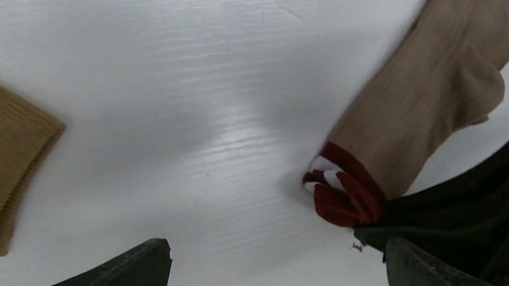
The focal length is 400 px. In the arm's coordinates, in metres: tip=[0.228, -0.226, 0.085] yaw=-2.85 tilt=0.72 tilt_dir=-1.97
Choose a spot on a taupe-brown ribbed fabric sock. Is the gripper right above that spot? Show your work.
Taupe-brown ribbed fabric sock: pixel (438, 85)
Going straight down, the gripper lands at: (210, 188)
Error right in the picture: about 0.159 m
Error up in the picture: about 0.047 m
Picture right, in the arm's axes = (cos(yaw), sin(yaw)) = (cos(-2.85), sin(-2.85)) = (-0.958, -0.287)
Picture up, in the arm's axes = (-sin(yaw), cos(yaw)) = (0.287, -0.958)
Move = error right * picture right + error up * picture up = 0.159 * (-0.958, -0.287) + 0.047 * (0.287, -0.958) = (-0.139, -0.091) m
Target = tip + move = (0.228, -0.226) + (-0.139, -0.091) = (0.089, -0.317) m
Distance to move = sqrt((-0.139)^2 + (-0.091)^2) = 0.166 m
Lined up (within 0.02 m)? 0.166 >= 0.02, so no
